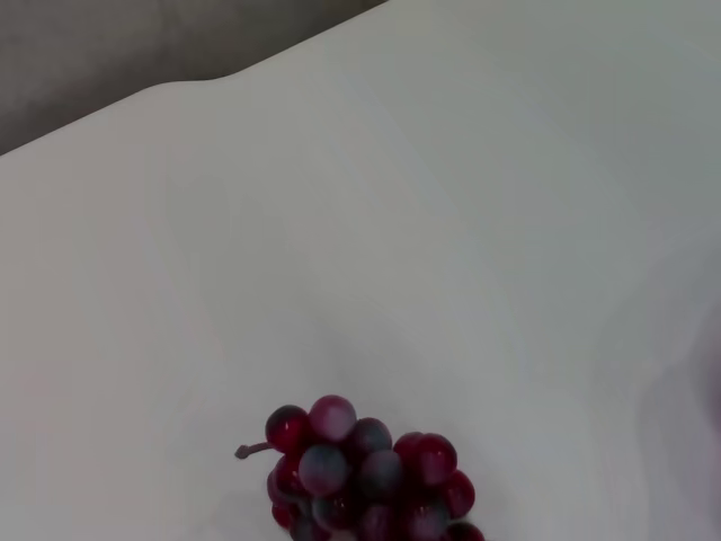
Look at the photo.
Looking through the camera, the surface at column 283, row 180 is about 42 centimetres away.
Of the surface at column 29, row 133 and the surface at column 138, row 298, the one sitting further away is the surface at column 29, row 133.
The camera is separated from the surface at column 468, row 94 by 44 centimetres.
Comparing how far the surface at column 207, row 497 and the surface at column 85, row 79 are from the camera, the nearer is the surface at column 207, row 497.
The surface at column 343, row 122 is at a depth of 44 centimetres.
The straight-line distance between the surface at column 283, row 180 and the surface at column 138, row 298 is 11 centimetres.
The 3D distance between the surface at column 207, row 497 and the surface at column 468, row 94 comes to 28 centimetres.
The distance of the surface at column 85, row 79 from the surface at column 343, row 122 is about 20 centimetres.
